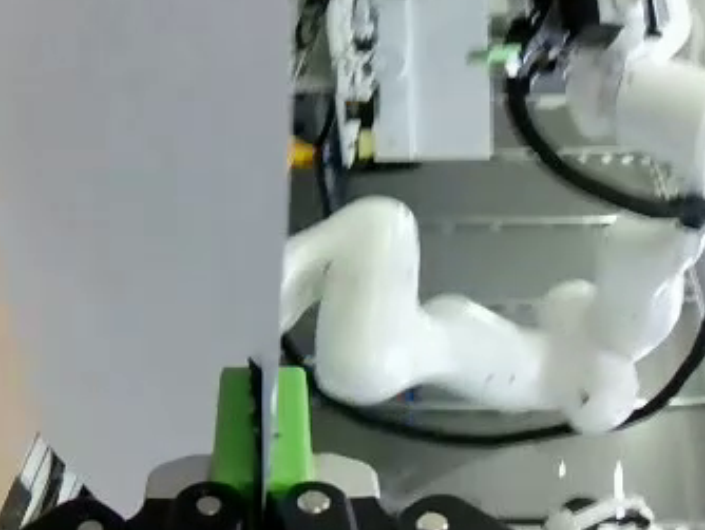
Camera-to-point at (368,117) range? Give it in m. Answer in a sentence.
In this image, the depth of the point at (368,117) is roughly 2.49 m.
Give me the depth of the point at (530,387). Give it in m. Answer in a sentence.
Seen from the camera, the point at (530,387) lies at a depth of 0.98 m.
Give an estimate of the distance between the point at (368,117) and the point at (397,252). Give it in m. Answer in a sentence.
The vector from the point at (368,117) to the point at (397,252) has a length of 1.66 m.
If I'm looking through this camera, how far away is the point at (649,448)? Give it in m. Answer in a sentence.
The depth of the point at (649,448) is 3.46 m.
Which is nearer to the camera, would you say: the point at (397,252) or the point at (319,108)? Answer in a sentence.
In the depth comparison of the point at (397,252) and the point at (319,108), the closer one is the point at (397,252).
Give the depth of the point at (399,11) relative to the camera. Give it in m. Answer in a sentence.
The distance from the camera to the point at (399,11) is 2.33 m.
